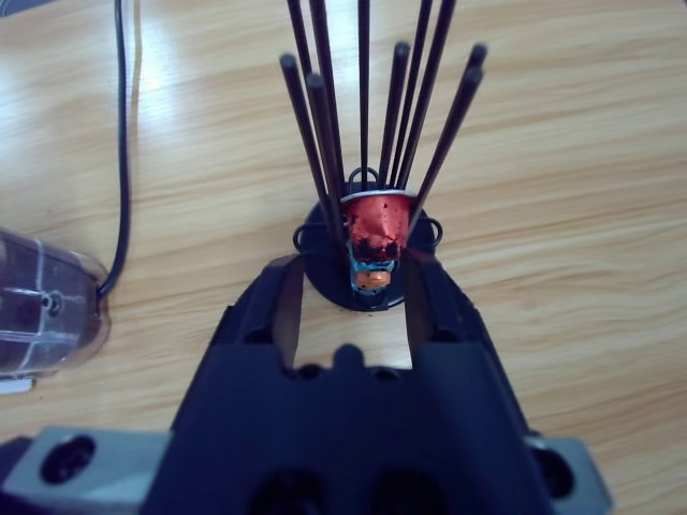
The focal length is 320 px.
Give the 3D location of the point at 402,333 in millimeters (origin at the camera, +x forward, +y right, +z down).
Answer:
(252, 40, 48)

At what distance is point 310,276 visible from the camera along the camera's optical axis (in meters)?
0.253

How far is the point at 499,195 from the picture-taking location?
0.275m

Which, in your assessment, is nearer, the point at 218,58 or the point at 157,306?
the point at 157,306

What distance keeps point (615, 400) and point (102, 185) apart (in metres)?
0.462

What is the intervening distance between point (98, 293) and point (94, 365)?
5.7cm

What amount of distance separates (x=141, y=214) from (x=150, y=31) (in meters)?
0.203

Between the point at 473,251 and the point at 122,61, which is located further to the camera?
the point at 122,61

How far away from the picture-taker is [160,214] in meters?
0.278

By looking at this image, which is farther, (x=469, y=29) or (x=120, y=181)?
(x=469, y=29)

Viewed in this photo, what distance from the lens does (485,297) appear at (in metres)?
0.256

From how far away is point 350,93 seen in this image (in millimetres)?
299

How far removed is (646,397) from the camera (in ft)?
0.780

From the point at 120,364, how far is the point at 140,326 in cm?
3.2

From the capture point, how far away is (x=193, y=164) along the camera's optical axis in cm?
28.7

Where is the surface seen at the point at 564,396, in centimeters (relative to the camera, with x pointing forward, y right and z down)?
(24.0, 16.1, 9.4)

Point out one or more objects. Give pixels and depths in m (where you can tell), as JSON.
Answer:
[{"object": "black wire capsule holder", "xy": [364, 140]}, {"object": "black cable", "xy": [122, 141]}, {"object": "red capsule", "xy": [376, 220], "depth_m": 0.134}]

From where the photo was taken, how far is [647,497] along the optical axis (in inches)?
8.77
